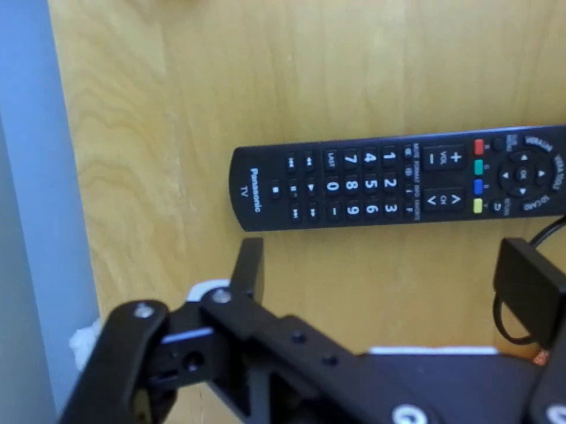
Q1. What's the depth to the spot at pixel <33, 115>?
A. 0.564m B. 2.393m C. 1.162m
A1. A.

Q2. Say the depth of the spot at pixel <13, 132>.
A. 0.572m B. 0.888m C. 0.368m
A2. A.

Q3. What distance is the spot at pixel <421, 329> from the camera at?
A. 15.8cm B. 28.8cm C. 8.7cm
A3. B.

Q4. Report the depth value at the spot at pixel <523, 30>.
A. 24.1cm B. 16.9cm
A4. A.

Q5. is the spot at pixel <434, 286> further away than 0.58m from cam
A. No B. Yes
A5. A.

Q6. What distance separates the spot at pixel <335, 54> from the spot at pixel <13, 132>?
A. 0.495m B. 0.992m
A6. A.

